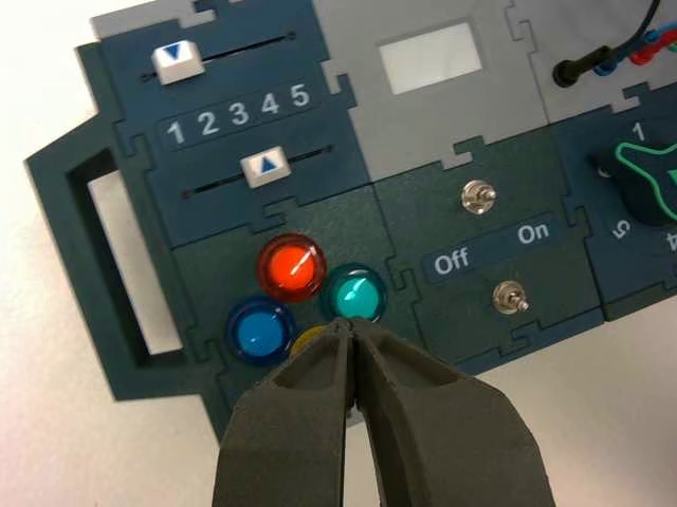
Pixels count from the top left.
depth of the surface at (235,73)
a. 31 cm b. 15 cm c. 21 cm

c

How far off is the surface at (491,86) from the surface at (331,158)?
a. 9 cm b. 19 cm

a

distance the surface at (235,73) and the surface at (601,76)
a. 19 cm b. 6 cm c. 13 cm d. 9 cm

a

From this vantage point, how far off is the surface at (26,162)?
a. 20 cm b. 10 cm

a

